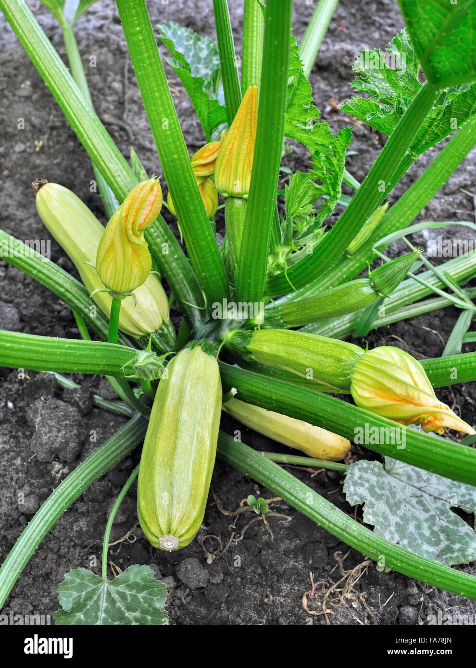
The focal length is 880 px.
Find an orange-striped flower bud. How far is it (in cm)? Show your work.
Position in the image: (129, 240)
Edges: (113, 292), (149, 179)
Apparent size = √((149 - 113)² + (292 - 179)²) = 119 px
True size ≈ 9.8 cm
Distance = focal length × true size / apparent size = 880 × 9.8 / 119 = 72.5 cm
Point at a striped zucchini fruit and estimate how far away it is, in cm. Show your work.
Position in the image: (179, 450)
Edges: (163, 548), (197, 346)
Apparent size = √((197 - 163)² + (548 - 346)²) = 205 px
True size ≈ 18.4 cm
Distance = focal length × true size / apparent size = 880 × 18.4 / 205 = 79.0 cm
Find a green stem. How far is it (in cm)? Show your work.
Position in the image: (360, 198)
Edges: (276, 294), (436, 92)
Apparent size = √((436 - 276)² + (294 - 92)²) = 258 px
True size ≈ 22.8 cm
Distance = focal length × true size / apparent size = 880 × 22.8 / 258 = 77.8 cm
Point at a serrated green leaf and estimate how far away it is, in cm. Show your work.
Position in the image: (196, 72)
Edges: (172, 21), (217, 126)
Apparent size = √((217 - 172)² + (126 - 21)²) = 114 px
True size ≈ 12.9 cm
Distance = focal length × true size / apparent size = 880 × 12.9 / 114 = 99.6 cm
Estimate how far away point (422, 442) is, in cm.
70.5
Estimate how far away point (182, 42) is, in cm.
103.9
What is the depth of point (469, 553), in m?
0.87
